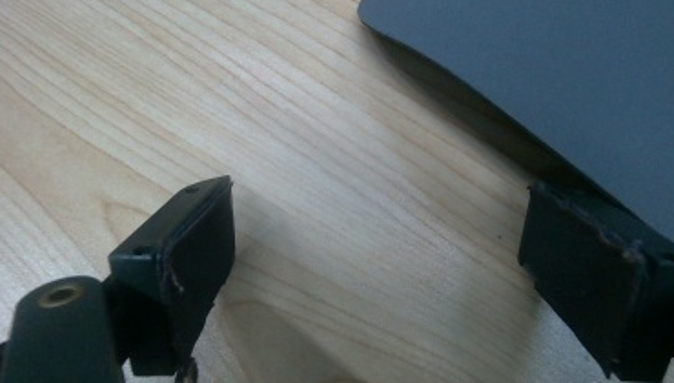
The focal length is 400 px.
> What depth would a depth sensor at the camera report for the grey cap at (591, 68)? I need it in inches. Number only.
3.6
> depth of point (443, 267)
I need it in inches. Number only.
4.1
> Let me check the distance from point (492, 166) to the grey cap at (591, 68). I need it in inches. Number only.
1.4
